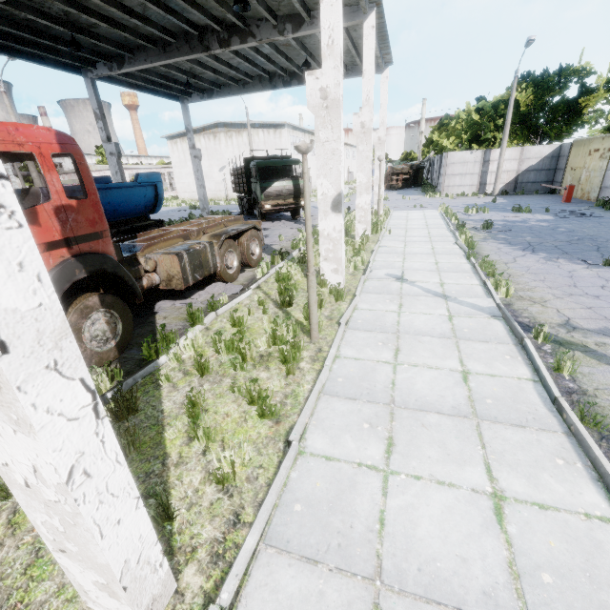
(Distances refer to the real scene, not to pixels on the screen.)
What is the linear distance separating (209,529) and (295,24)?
14.9 metres

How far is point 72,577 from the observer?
214 cm

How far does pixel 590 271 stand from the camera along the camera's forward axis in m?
8.27

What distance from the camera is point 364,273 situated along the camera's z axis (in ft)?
30.4

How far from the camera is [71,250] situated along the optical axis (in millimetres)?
4586

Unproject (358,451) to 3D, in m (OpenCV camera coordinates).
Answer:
(0.61, 1.66, 3.45)

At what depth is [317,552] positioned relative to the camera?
2.56m

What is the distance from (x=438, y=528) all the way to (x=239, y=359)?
3.36 m

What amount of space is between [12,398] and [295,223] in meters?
18.6

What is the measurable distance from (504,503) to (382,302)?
4.75 m

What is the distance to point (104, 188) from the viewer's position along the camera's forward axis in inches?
404

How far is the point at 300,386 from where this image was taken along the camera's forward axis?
4.56 m

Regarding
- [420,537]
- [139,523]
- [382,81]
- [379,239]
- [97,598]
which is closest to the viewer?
[139,523]

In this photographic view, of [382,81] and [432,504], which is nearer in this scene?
[432,504]

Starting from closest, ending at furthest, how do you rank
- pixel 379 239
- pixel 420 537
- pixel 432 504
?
pixel 420 537, pixel 432 504, pixel 379 239

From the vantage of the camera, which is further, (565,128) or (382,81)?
(565,128)

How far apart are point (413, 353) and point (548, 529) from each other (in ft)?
9.09

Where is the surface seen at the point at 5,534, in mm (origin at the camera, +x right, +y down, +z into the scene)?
(-2803, 2143, 2852)

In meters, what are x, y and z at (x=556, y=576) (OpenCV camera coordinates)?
(1.91, 2.06, 2.32)

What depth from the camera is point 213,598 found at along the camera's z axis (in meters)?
2.33

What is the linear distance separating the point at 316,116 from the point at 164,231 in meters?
5.20

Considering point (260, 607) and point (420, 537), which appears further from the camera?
point (420, 537)

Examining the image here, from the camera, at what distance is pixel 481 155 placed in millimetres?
26484
